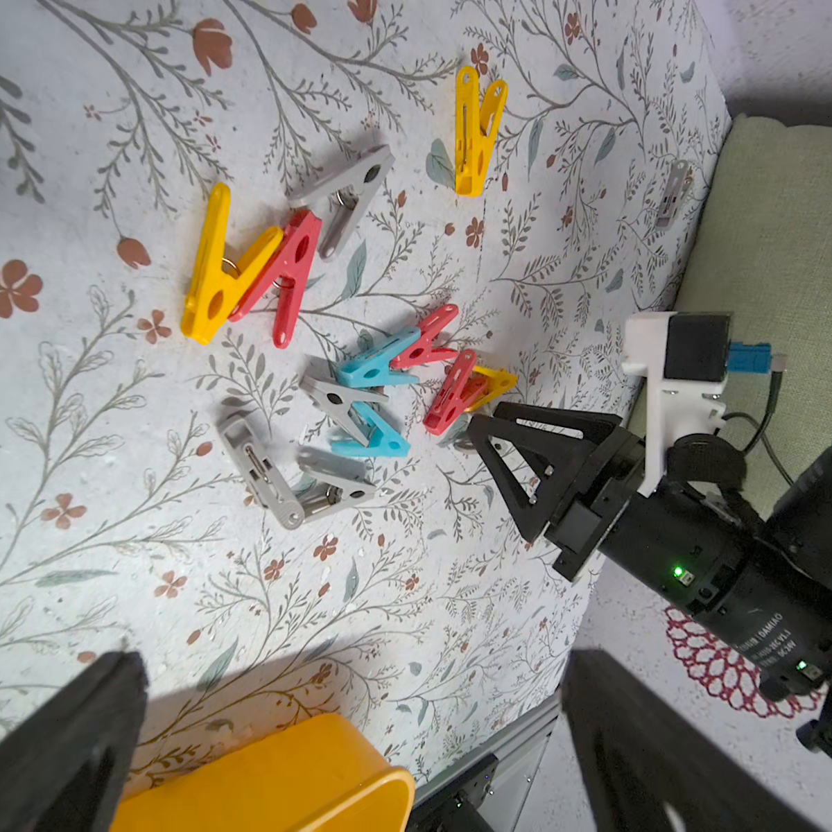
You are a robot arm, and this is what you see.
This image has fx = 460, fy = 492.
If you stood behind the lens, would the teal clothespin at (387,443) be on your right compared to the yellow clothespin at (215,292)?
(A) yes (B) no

A

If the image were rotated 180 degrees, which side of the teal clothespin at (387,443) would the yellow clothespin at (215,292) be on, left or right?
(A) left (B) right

B

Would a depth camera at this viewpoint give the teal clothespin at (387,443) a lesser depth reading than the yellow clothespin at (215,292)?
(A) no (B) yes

A

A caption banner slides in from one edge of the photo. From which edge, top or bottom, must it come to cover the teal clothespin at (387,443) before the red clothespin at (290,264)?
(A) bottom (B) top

A

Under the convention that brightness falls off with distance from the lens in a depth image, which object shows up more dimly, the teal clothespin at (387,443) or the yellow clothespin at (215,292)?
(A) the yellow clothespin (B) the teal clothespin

B

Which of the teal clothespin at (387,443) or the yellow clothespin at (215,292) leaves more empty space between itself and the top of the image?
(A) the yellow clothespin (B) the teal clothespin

B

